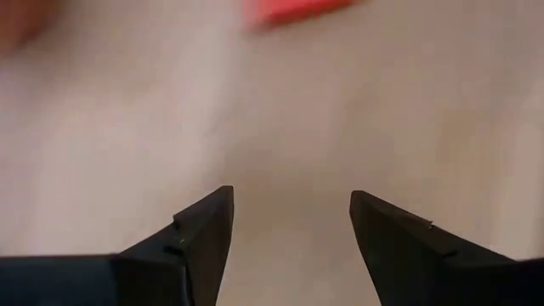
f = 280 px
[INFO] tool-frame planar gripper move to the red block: Left 1.5 centimetres; up 7.8 centimetres
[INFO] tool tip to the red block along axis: 9.5 centimetres
